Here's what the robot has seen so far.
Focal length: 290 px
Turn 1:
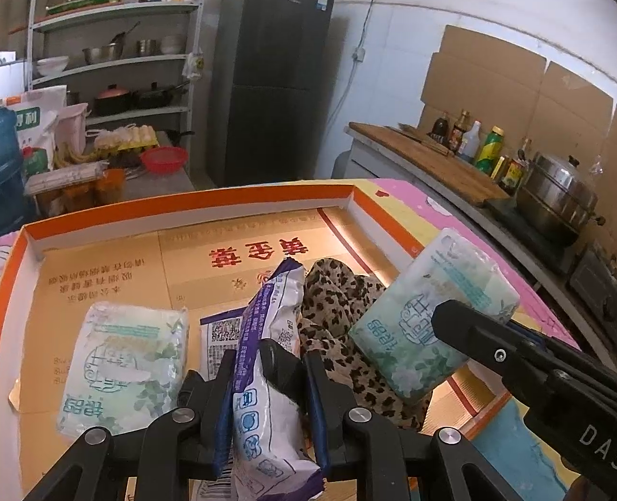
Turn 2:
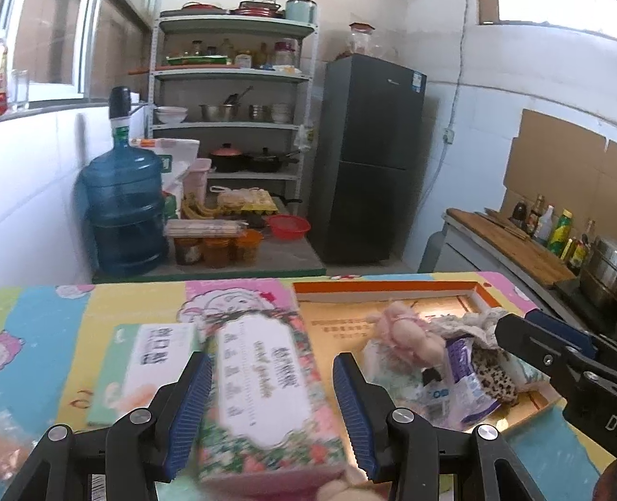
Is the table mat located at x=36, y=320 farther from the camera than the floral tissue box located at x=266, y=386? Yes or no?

Yes.

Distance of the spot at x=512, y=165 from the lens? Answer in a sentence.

The spot at x=512, y=165 has a depth from the camera of 51.6 inches.

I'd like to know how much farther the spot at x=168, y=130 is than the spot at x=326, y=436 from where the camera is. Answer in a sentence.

The distance from the camera to the spot at x=168, y=130 minus the distance to the spot at x=326, y=436 comes out to 61.6 inches.

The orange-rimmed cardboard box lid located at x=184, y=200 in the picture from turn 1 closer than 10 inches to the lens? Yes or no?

Yes.

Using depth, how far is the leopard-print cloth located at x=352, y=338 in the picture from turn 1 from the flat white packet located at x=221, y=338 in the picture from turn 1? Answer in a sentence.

A straight line from the leopard-print cloth located at x=352, y=338 in the picture from turn 1 to the flat white packet located at x=221, y=338 in the picture from turn 1 would be 2.6 inches long.

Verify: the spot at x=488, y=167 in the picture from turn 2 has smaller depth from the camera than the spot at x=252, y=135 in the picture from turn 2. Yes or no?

Yes.

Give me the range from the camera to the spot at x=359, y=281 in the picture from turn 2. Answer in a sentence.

From the look of it, the spot at x=359, y=281 in the picture from turn 2 is 13.9 inches from the camera.

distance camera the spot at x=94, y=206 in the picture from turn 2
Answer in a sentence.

The distance from the camera to the spot at x=94, y=206 in the picture from turn 2 is 28.5 inches.

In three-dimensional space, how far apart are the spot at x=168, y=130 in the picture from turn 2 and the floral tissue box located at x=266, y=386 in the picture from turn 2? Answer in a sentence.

The actual distance between the spot at x=168, y=130 in the picture from turn 2 and the floral tissue box located at x=266, y=386 in the picture from turn 2 is close to 78.7 inches.

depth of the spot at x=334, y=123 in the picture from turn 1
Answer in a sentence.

The camera's distance to the spot at x=334, y=123 in the picture from turn 1 comes out to 75.4 inches.

